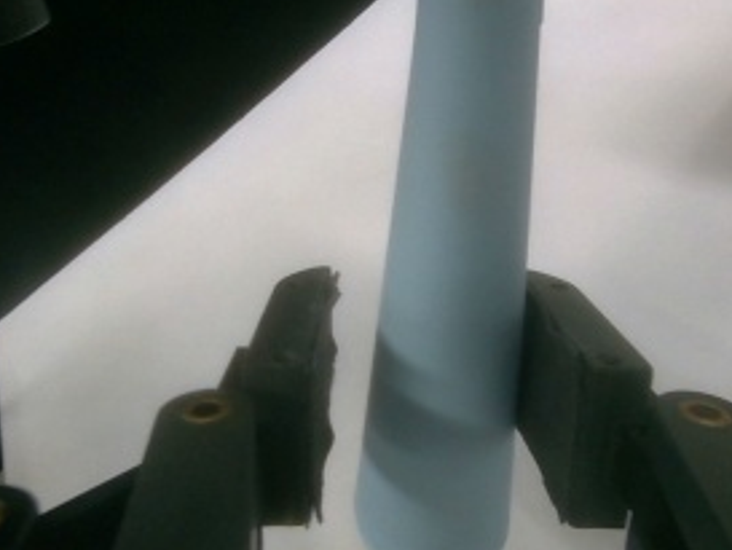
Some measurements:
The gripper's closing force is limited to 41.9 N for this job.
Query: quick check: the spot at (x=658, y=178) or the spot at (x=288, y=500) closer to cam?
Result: The spot at (x=288, y=500)
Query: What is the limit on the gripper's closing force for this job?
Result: The closing force is limited to 41.9 N.
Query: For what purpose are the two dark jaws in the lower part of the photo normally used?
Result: Gripping and holding objects
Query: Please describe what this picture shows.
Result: A smooth, pale blue, rod-like object lies between the two dark jaws of a gripper, against a whitish surface with a black area at the upper left.
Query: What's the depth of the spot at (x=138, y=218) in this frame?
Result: 42.2cm
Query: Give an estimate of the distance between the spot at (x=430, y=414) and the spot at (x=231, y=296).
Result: 21.6cm
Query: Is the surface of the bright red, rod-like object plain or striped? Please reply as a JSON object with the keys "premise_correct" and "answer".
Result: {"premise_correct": false, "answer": "The rod-like object is pale blue rather than bright red, and its surface is plain."}
